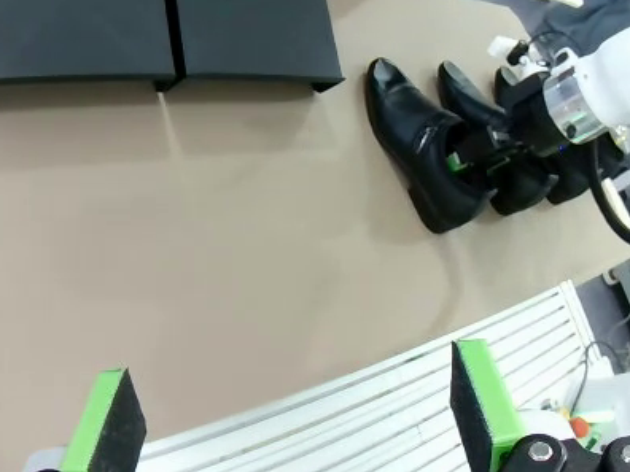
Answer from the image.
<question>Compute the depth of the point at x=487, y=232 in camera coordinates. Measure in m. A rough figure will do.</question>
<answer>0.83 meters</answer>
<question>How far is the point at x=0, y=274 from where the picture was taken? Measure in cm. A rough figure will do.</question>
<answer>46 centimeters</answer>
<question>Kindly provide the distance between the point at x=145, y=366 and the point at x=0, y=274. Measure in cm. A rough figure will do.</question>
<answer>16 centimeters</answer>
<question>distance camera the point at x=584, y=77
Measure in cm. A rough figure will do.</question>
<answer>57 centimeters</answer>
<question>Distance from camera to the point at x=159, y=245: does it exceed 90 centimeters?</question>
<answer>nope</answer>
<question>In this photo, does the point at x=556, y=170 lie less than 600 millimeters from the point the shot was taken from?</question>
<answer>nope</answer>
